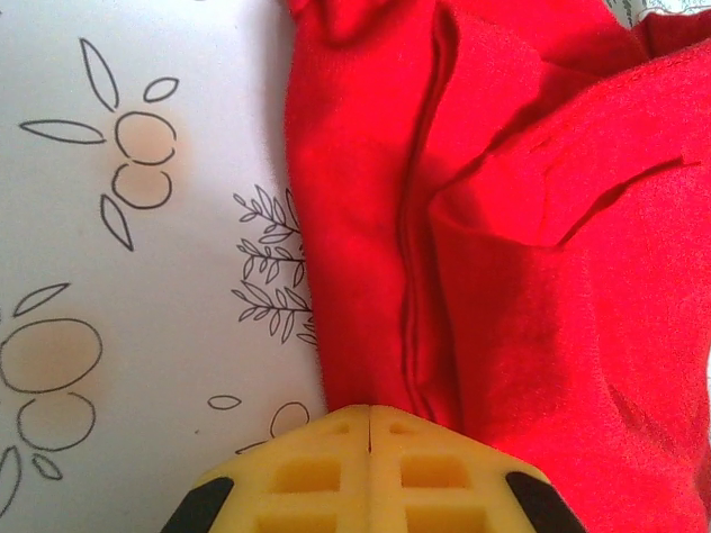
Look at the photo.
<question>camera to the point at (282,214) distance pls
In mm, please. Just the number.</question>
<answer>87</answer>
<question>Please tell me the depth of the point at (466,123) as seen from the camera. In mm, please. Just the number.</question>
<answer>104</answer>
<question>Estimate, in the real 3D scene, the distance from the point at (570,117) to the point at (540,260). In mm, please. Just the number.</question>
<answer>57</answer>
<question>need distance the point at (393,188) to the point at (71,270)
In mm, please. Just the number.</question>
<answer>61</answer>
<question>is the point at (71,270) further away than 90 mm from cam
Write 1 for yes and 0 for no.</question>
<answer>0</answer>
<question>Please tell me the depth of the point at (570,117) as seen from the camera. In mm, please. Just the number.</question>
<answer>124</answer>
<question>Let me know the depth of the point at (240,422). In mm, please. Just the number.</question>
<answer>81</answer>
